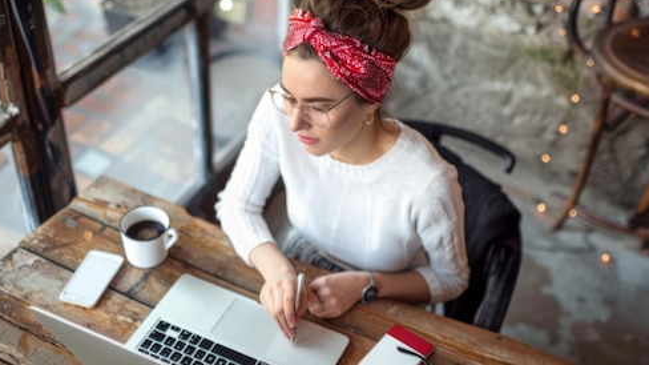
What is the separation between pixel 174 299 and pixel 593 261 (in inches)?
75.9

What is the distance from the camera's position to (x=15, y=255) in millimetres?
1382

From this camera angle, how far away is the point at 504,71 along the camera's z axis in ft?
8.98

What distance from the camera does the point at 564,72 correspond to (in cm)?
263

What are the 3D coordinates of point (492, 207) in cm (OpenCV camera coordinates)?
(38, 6, 151)

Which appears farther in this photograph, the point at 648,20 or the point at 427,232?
the point at 648,20

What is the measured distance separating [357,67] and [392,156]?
263 millimetres

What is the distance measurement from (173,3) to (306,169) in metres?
0.83

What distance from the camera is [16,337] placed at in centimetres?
122

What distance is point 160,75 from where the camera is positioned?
2931 mm

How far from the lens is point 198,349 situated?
1240mm

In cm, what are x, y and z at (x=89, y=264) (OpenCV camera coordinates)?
(-49, 17, 137)

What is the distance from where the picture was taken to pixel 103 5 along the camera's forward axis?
2.42 meters

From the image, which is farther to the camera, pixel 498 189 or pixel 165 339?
pixel 498 189

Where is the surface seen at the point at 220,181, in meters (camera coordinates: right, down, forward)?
(-0.42, 0.00, 2.63)

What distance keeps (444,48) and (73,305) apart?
1981mm

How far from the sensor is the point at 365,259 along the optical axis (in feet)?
5.30

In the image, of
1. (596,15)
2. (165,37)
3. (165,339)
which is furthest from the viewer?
(596,15)

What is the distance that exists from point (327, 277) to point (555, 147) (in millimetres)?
1772

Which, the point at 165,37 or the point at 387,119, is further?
the point at 165,37

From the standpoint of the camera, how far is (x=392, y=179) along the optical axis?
1444 mm

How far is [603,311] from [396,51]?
65.5 inches

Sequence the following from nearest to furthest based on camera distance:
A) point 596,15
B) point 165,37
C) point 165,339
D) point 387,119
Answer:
point 165,339 → point 387,119 → point 165,37 → point 596,15
